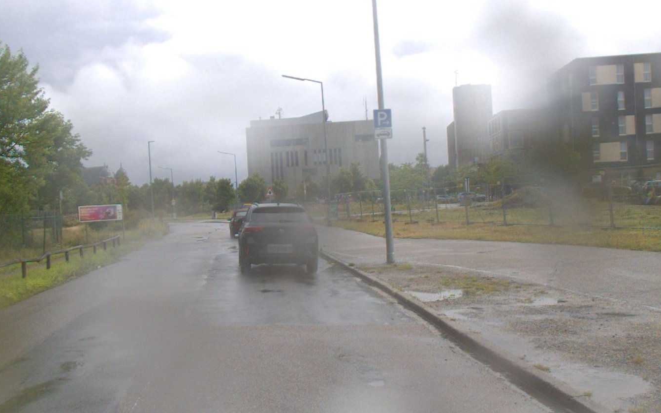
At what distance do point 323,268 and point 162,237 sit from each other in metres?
35.3

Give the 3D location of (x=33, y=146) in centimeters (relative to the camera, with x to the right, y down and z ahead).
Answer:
(-1317, -253, 3481)

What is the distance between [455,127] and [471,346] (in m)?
10.3

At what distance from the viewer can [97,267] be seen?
2325 cm

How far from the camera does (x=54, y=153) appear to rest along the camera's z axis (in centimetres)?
4232

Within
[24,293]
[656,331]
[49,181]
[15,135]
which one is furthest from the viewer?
[49,181]

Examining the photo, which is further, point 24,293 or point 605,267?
point 24,293

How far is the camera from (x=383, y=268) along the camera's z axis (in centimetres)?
1657

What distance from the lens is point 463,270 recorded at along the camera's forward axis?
14.9m

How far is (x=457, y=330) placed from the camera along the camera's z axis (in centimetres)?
935

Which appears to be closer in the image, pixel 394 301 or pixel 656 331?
pixel 656 331

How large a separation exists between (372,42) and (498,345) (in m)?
11.5

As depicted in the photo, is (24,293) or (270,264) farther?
(270,264)

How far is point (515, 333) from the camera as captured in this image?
864 centimetres

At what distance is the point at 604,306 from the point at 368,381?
4.47 meters

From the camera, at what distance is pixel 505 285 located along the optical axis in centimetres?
1279

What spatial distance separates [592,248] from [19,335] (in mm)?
11817

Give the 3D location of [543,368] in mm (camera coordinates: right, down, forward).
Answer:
(1822, 1324, 6857)

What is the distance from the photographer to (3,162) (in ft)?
107

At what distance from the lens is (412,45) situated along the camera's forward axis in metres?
18.2

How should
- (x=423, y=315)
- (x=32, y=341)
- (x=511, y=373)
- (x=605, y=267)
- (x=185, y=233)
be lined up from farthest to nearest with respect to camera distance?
(x=185, y=233), (x=605, y=267), (x=423, y=315), (x=32, y=341), (x=511, y=373)

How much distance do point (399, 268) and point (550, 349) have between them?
8.88 m

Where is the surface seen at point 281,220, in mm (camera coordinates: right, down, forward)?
(-1051, 285, 17191)
